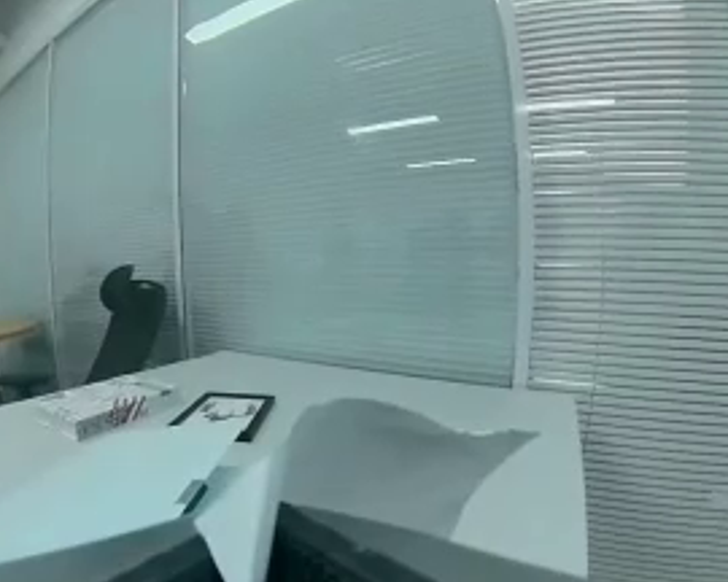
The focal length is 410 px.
Input: If you stretched a string from the point at column 252, row 84 straight to the point at column 311, row 284, how long would it be in cm? Answer in JSON.
Output: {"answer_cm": 64.7}
Input: How far away from the viewer does the point at column 66, row 359 sit in cm? Answer in JSON.
Output: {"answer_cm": 170.3}
Input: How far does the point at column 252, row 84 lie from the point of view of this shot in cm? Answer in JSON.
Output: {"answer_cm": 114.4}
Input: How far into the scene is the point at column 597, row 418, counting from the camera in cm? Answer in JSON.
Output: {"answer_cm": 85.9}
Input: What distance is the point at column 176, row 370 from the camera at in cm? Answer in JSON.
Output: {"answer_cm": 98.4}
Input: Distance of the point at column 198, row 321 relative to the point at column 176, row 370 in cm? Answer in JSON.
Output: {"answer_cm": 33.8}
Input: Please determine whether the point at column 125, row 39 is closer to the camera than the point at column 311, row 284. Answer in JSON.
Output: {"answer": false}
